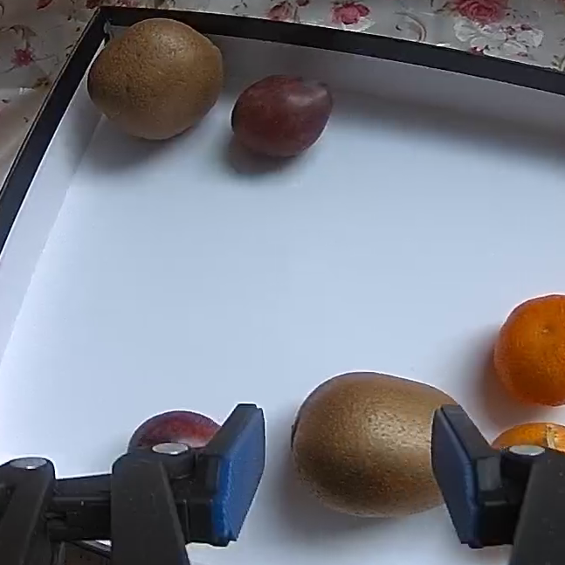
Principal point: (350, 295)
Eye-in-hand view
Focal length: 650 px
Q1. Hey, could you tell me where the brown kiwi sits relative to the gripper camera? Give me x, y, z in cm, with the axes defined as x forward, y right, z down.
A1. (18.5, 0.7, 5.1)

Q2. With axes x forward, y right, z down, give the vector in cm that goes from the camera to the plum.
A2. (25.4, -2.9, -6.0)

